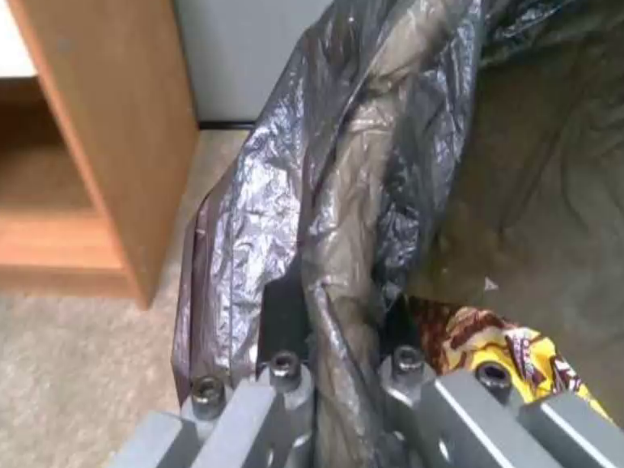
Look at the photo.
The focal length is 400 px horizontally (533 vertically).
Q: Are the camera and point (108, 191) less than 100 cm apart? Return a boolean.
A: true
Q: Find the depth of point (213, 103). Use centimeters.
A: Looks like 74.9 cm.
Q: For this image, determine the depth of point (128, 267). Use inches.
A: Roughly 20.3 in from the viewpoint.
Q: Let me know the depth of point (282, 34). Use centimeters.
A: Roughly 67.1 cm.
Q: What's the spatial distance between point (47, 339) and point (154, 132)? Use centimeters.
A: 27.3 cm
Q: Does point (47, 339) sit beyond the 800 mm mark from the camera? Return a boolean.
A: false
